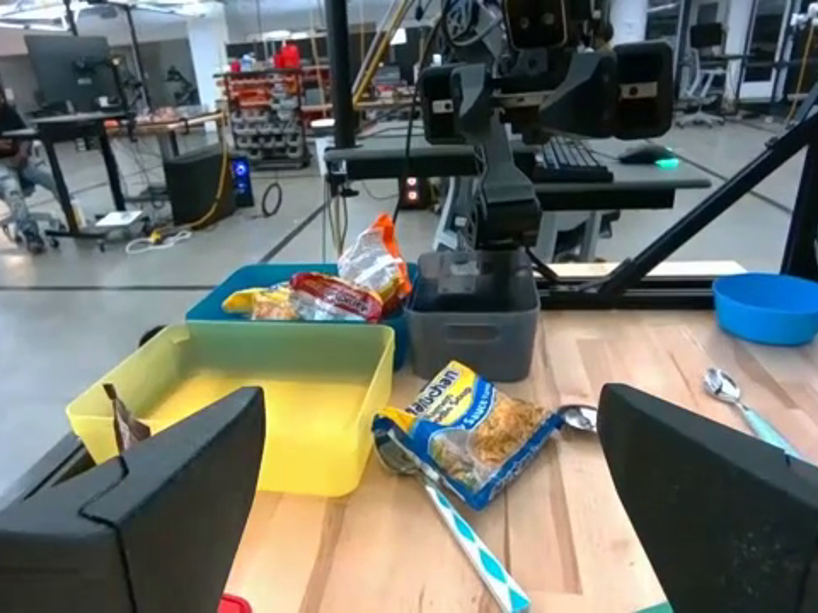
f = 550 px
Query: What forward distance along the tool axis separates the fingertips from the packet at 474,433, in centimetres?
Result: 27.8 centimetres
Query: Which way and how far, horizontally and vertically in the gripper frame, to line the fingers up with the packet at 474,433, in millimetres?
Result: right by 60 millimetres, down by 182 millimetres
